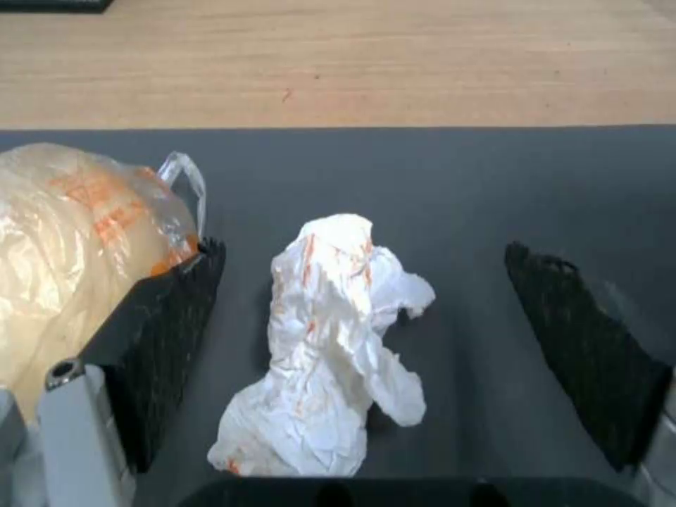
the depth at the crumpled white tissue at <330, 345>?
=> 4.0 inches
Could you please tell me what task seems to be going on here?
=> The gripper appears to be getting ready to pick up the crumpled white item between its jaws, perhaps to clear it away.
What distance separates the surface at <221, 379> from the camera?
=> 4.8 inches
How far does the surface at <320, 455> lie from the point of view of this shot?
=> 3.9 inches
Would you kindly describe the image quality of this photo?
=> The photo is fairly clear and evenly lit, though it looks a little soft and low in resolution.
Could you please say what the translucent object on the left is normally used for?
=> Carrying or holding items
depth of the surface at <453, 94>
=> 9.5 inches
